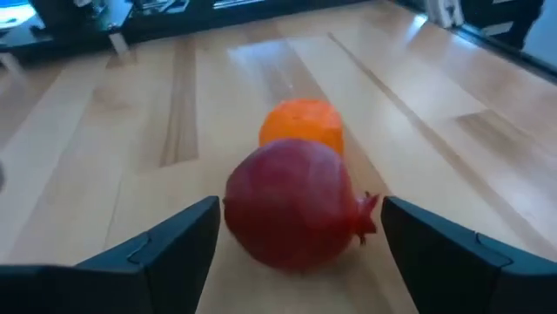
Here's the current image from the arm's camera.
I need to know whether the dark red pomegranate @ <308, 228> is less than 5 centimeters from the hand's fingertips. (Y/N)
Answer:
Y
